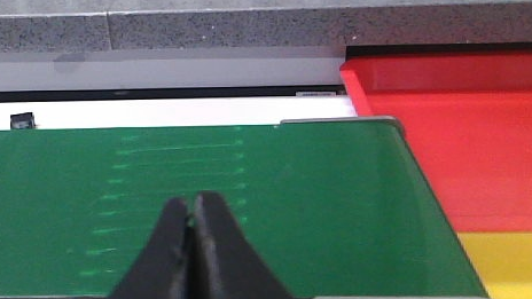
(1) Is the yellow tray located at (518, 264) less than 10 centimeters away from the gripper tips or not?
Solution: Nope.
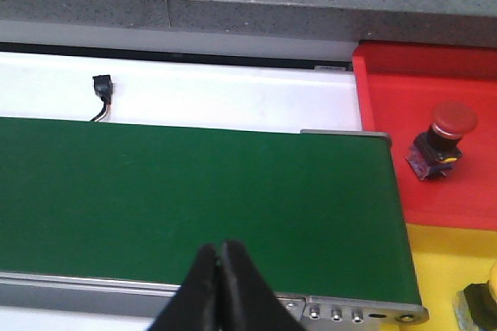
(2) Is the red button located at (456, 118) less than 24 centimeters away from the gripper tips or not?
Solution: Nope.
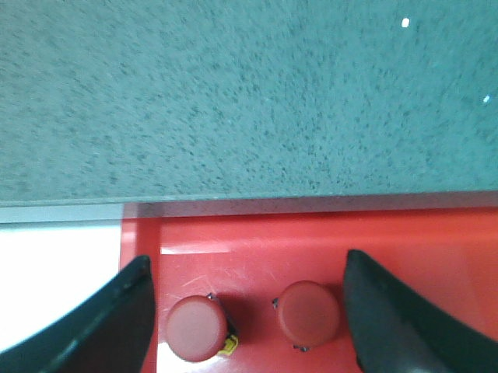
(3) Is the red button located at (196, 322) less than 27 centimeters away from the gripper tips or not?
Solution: Yep.
